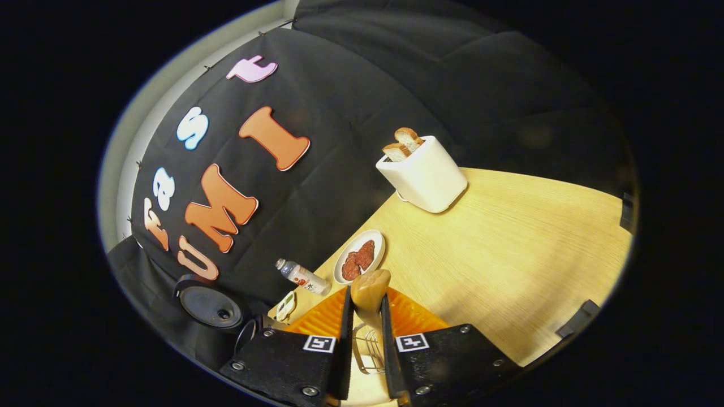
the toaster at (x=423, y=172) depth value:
0.326m.
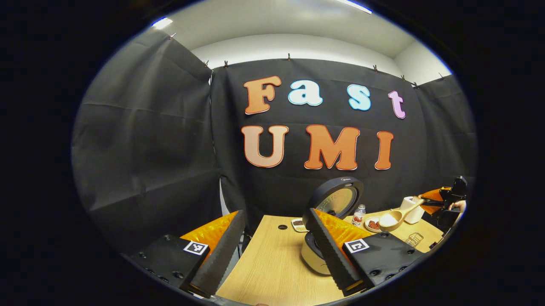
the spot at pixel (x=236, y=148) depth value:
0.981m.
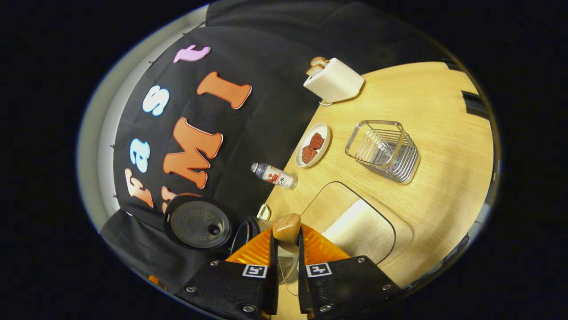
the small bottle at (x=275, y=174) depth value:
0.526m.
